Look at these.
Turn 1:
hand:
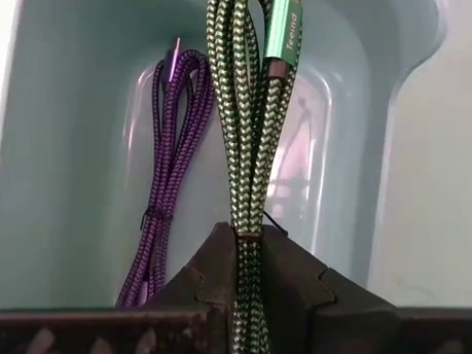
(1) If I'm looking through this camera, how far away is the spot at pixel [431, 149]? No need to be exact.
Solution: From the lens, the spot at pixel [431, 149] is about 19 centimeters away.
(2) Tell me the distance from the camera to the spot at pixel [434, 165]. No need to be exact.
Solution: The spot at pixel [434, 165] appears at a camera distance of 19 centimeters.
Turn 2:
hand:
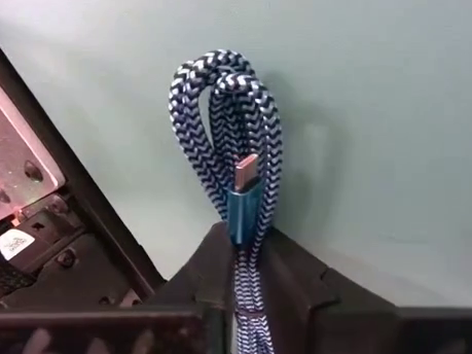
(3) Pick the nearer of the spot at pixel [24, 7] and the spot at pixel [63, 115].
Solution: Of the spot at pixel [24, 7] and the spot at pixel [63, 115], the lower depth value goes to the spot at pixel [24, 7].
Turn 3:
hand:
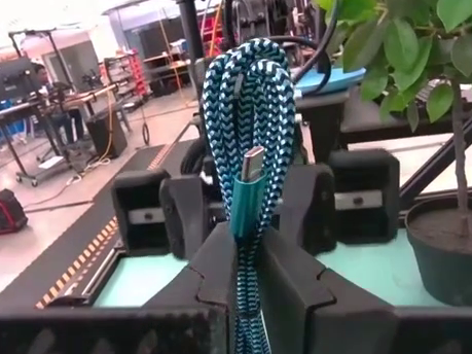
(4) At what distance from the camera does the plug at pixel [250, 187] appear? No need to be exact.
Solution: The plug at pixel [250, 187] is at a depth of 9 centimeters.
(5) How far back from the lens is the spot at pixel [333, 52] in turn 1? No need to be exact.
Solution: The photo places the spot at pixel [333, 52] in turn 1 at a depth of 18 centimeters.
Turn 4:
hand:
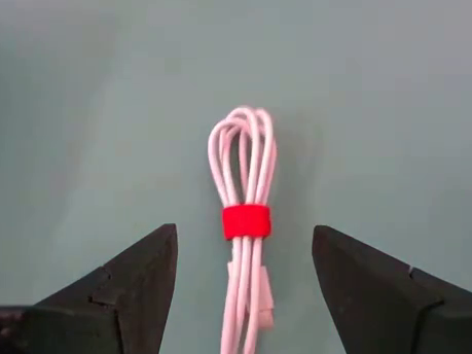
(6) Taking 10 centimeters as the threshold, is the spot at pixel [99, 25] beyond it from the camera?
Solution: Yes.
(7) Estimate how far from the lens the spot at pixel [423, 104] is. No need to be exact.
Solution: The camera's distance to the spot at pixel [423, 104] comes out to 19 centimeters.
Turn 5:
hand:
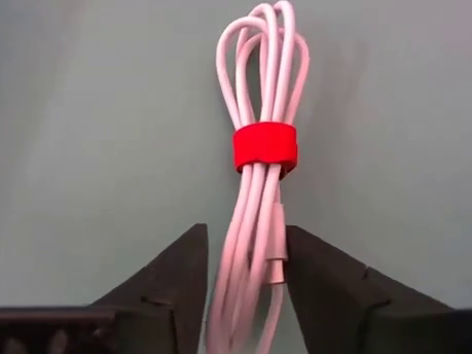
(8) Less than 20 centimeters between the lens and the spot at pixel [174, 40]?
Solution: Yes.
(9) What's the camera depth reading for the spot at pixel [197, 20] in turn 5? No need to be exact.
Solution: From the lens, the spot at pixel [197, 20] in turn 5 is about 13 centimeters away.
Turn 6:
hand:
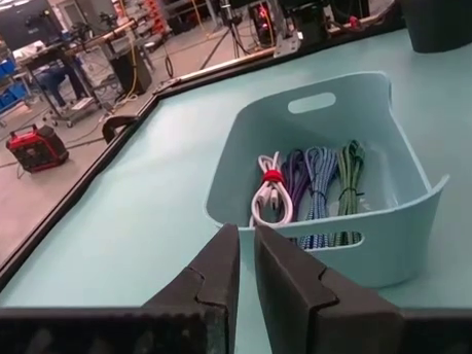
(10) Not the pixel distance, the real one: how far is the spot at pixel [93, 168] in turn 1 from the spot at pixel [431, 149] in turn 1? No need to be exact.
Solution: From the spot at pixel [93, 168] in turn 1 to the spot at pixel [431, 149] in turn 1 it is 18 centimeters.
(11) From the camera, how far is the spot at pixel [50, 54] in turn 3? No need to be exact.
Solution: Along the camera's viewing axis, the spot at pixel [50, 54] in turn 3 is 488 centimeters out.
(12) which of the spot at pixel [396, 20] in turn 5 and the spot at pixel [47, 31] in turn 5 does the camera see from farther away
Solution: Out of the spot at pixel [396, 20] in turn 5 and the spot at pixel [47, 31] in turn 5, the one further from the camera is the spot at pixel [396, 20] in turn 5.
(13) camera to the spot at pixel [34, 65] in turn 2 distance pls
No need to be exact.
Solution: In camera coordinates, the spot at pixel [34, 65] in turn 2 has a depth of 11 centimeters.
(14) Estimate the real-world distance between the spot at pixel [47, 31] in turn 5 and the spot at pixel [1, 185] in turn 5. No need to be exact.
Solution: A straight line from the spot at pixel [47, 31] in turn 5 to the spot at pixel [1, 185] in turn 5 would be 6 centimeters long.
